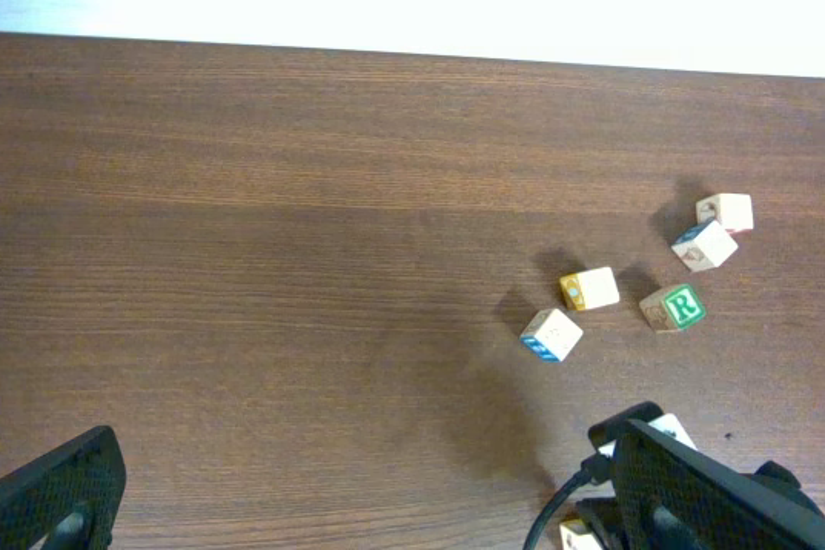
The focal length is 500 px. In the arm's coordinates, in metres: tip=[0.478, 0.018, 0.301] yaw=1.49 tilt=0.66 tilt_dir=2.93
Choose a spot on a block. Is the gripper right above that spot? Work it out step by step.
Block: at (552, 334)
Spot straight below the gripper: (328, 393)
Gap right in the picture ≈ 0.175 m
Gap up in the picture ≈ 0.048 m
Picture right, in the arm's axes = (cos(yaw), sin(yaw)) = (cos(1.49), sin(1.49)) = (0.081, 0.997)
Picture up, in the arm's axes = (-sin(yaw), cos(yaw)) = (-0.997, 0.081)
Move = gap right × picture right + gap up × picture up = 0.175 × (0.081, 0.997) + 0.048 × (-0.997, 0.081) = (-0.034, 0.178) m
Target = tip + move = (0.478, 0.018) + (-0.034, 0.178) = (0.444, 0.196) m
Distance to move = √((-0.034)² + 0.178²) = 0.181 m
Lined up (within 0.02 m)? 0.181 ≥ 0.02, so no
